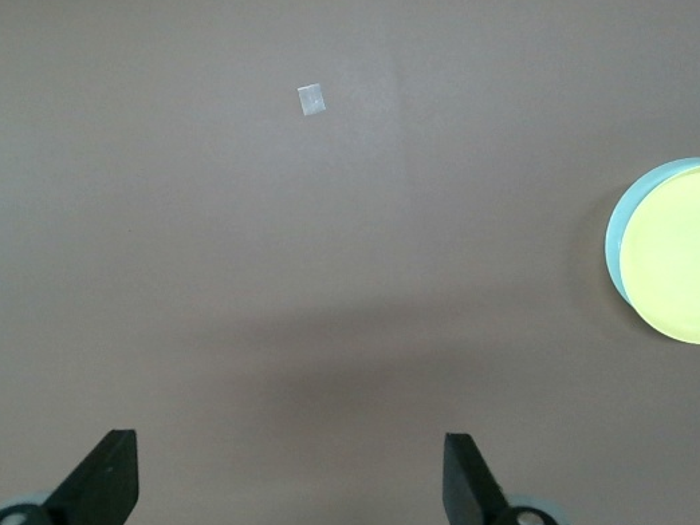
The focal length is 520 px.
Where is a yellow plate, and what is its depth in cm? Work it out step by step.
Position in the image: (685, 243)
Opposite edges: (684, 172), (684, 340)
Size in the image = 340 - 172 = 168 px
Real size ≈ 18.1 cm
Distance = focal length × real size / size in the image = 520 × 18.1 / 168 = 56.0 cm
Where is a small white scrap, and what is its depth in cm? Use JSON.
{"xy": [310, 94], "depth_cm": 55.5}
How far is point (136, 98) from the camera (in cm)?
56.7
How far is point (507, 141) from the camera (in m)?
0.55
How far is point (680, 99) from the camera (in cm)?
53.4
